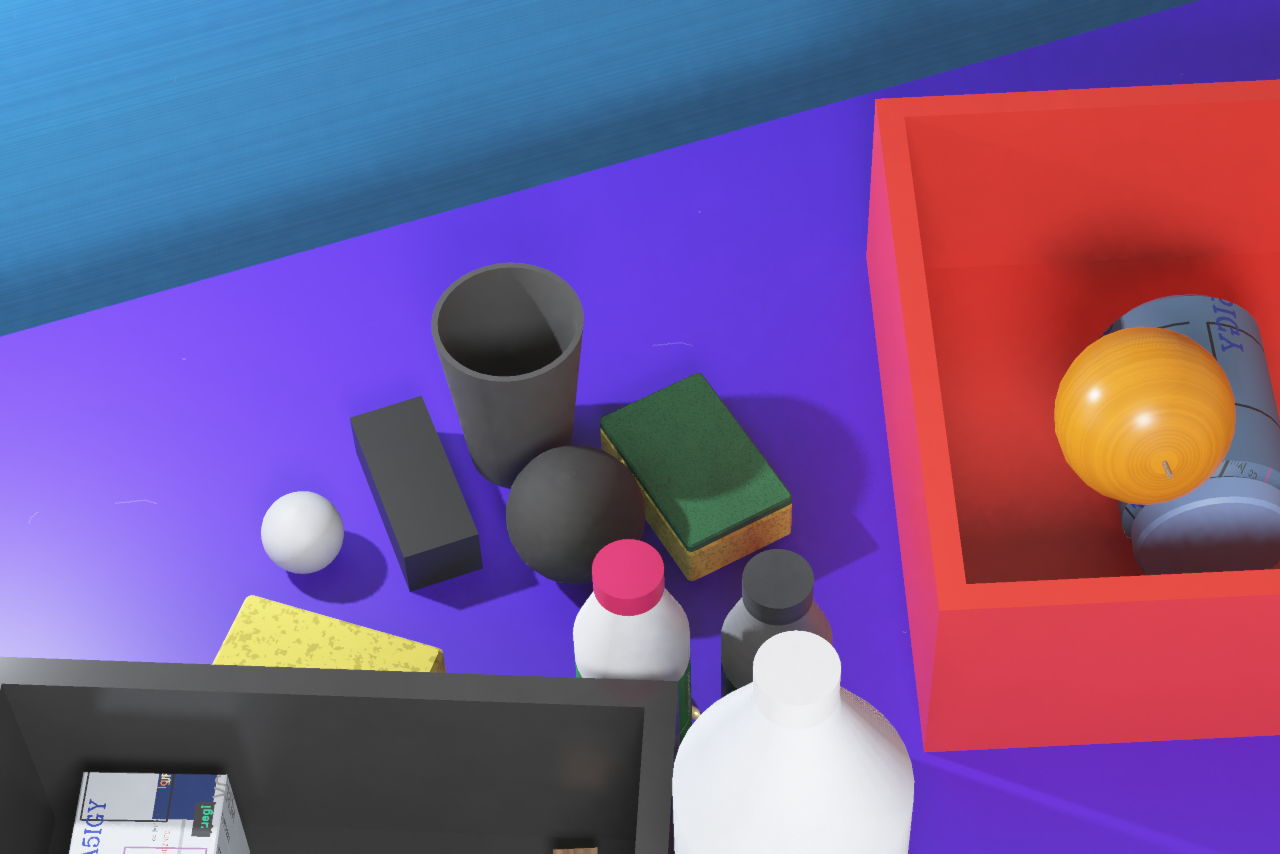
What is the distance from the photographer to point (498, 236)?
58.08 inches

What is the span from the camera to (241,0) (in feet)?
4.94

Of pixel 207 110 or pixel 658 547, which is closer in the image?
pixel 658 547

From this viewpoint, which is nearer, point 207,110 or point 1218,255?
point 1218,255

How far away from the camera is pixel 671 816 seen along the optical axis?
114.1 cm

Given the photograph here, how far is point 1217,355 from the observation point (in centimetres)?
130.8

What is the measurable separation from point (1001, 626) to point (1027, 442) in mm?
204

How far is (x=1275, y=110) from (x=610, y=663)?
0.46 meters

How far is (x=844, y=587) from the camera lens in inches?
52.59

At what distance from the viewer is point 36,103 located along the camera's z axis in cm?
151.3

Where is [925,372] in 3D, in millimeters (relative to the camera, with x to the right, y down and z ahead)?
(130, -25, 1261)

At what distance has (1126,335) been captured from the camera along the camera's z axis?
1234 millimetres

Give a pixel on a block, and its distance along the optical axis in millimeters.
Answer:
[416, 493], 1340 millimeters

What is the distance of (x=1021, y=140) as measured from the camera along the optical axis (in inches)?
54.06

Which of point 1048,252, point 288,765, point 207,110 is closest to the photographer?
point 288,765

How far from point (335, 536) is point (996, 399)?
0.34m

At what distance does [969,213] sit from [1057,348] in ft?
0.27

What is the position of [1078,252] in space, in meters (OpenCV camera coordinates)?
(0.229, -0.091, 1.444)
